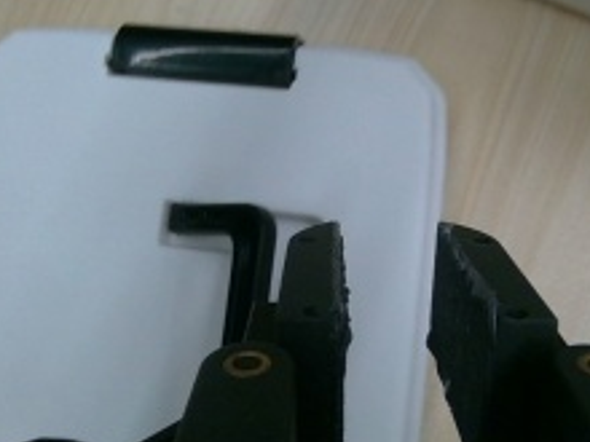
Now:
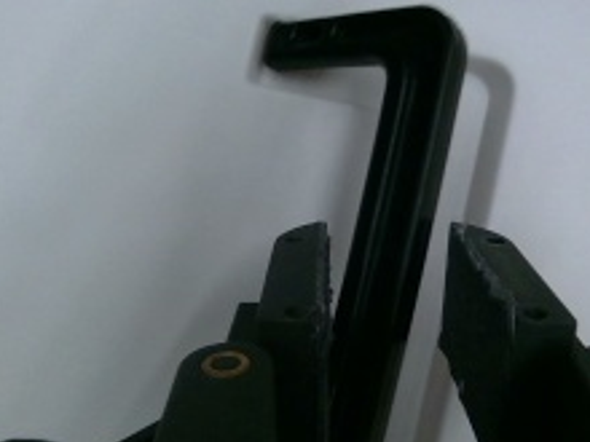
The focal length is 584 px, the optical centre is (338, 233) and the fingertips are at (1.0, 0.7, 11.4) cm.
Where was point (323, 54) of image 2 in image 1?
[201, 227]
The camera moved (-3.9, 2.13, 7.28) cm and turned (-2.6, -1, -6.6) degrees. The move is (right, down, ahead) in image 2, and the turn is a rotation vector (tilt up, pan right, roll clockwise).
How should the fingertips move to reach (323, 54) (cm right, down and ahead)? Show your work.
In image 1: (201, 227)
Lens distortion: small
With the camera's turn undone = (201, 227) rotated by (2.6, 1, 6.6) degrees = (215, 185)
Shift in y = 185 - 54 = 131 px
Pixels from centre = 185 - 233 = -48 px
Depth = (focal length * move down - pixels from centre * move ahead) / shift = (584 * 2.13 - (-48) * 7.28) / 131 = (1243.92 - (-349.44)) / 131 = 1593.36 / 131 = 12.2 cm
Right of the camera = (x - centre x) * depth / focal length = (323 - 338) * 12.2 / 584 = -0.3 cm
Down from the camera = (y - centre y) * depth / focal length = (54 - 233) * 12.2 / 584 = -3.7 cm
From the fingertips = (right, down, depth) - fingertips = (-0.3, -3.7, 12.2) - (1.0, 0.7, 11.4) = (-1.3, -4.4, 0.8) cm
Between the fingers? no
